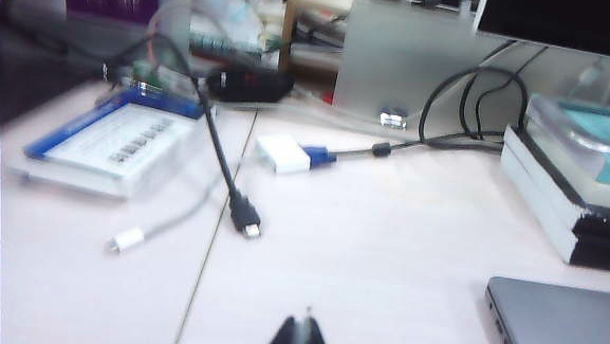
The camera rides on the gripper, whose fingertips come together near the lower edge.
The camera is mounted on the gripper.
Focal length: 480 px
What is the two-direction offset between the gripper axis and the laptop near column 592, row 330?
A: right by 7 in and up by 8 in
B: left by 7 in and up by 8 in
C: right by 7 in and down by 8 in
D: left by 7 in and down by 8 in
C
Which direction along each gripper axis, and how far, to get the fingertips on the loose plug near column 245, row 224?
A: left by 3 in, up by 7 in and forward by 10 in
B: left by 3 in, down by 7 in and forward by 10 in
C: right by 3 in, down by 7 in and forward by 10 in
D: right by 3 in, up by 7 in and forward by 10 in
B
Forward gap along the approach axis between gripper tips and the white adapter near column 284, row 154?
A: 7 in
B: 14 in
B
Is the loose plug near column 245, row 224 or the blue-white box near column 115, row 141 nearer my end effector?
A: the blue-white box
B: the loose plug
B
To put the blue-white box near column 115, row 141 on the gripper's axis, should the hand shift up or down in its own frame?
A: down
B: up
A
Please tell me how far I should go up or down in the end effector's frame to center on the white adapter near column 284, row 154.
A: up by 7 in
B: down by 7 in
B
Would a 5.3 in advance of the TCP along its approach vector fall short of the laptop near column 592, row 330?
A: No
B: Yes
B
